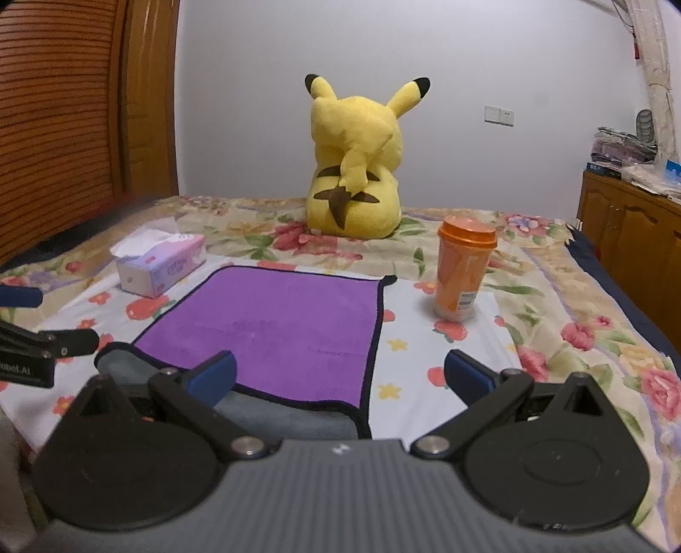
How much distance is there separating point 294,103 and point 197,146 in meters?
0.708

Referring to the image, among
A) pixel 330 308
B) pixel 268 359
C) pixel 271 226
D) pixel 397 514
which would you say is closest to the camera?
pixel 397 514

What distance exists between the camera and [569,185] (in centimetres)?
144.9

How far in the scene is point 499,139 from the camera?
4.771 feet

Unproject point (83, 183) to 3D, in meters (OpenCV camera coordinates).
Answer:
(-0.806, -0.300, 0.694)

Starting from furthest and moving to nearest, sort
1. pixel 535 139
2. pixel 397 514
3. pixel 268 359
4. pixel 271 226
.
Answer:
pixel 535 139 > pixel 271 226 > pixel 268 359 > pixel 397 514

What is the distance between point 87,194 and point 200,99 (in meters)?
1.260

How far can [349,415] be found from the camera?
24.8 cm

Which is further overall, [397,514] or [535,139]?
[535,139]

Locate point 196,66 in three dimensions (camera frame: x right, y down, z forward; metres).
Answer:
(-0.935, -1.367, 1.512)

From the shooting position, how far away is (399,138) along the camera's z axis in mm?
744

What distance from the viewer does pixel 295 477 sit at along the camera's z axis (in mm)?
47

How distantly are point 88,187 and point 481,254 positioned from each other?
1069 millimetres

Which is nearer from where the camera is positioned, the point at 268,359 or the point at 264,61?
the point at 268,359

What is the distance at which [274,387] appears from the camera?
303mm

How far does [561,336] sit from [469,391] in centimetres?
42.3

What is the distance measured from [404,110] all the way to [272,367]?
0.740 metres

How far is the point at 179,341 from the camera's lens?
0.350 meters

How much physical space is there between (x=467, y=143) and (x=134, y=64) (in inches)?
77.13

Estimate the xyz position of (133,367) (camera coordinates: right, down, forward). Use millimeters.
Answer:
(-228, 96, 280)

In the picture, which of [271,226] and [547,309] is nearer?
[547,309]

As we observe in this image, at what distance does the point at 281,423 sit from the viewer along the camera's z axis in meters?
0.245

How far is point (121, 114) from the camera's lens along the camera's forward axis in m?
0.758
